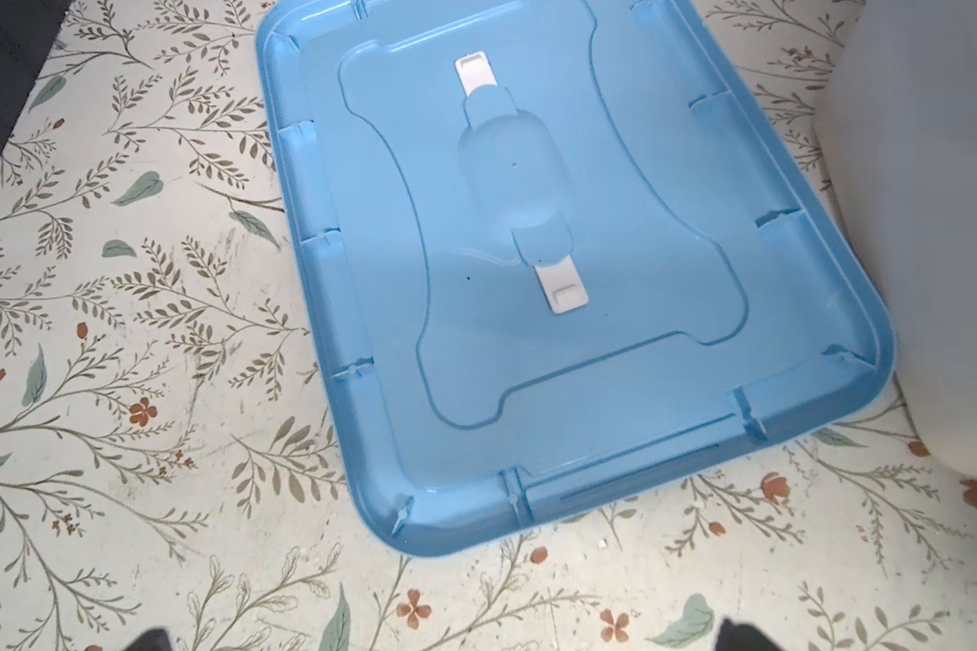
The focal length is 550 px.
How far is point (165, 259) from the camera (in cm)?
31.6
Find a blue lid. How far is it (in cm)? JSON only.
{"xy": [594, 307], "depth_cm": 26.8}
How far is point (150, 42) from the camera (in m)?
0.38
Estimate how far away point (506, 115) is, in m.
0.31
